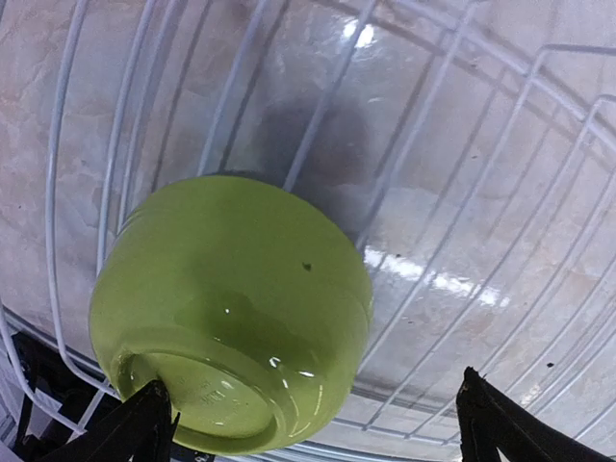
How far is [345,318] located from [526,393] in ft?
0.599

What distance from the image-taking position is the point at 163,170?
14.4 centimetres

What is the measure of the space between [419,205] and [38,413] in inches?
16.56

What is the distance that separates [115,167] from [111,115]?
2.6 centimetres

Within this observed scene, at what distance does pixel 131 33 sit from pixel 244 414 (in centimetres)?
15.7

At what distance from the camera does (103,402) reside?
0.200 meters

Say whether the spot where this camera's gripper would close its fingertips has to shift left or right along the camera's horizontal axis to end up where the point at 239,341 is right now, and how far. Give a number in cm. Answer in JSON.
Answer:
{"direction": "left", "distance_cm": 1.9}

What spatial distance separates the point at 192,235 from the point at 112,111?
0.091 metres

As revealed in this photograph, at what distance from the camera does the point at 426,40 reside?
0.112 m

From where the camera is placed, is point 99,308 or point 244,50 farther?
point 244,50

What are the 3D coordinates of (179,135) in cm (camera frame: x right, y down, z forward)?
(-5.6, -4.2, 13.7)

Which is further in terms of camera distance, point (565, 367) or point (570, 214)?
point (565, 367)

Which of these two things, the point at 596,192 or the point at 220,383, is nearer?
the point at 220,383

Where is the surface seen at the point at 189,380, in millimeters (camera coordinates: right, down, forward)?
(-34, 42, 86)

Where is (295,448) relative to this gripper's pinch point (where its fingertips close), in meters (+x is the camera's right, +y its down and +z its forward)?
(-0.011, 0.113, 0.128)

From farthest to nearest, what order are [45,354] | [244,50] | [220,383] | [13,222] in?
[45,354] → [13,222] → [244,50] → [220,383]

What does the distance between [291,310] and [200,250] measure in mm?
30

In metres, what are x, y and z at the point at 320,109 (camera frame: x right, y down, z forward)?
(0.004, -0.048, 0.128)

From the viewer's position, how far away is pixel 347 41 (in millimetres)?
116

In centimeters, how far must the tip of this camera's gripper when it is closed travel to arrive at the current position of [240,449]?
3.4

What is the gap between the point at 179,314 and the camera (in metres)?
0.081

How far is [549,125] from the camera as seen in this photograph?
0.388ft

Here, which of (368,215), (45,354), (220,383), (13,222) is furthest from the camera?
(45,354)

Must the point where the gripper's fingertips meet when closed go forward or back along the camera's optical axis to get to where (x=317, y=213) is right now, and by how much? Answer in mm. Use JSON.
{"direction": "forward", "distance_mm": 20}

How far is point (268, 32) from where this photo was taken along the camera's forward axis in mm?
117

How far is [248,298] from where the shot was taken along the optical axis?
86 mm

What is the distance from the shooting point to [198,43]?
4.73 inches
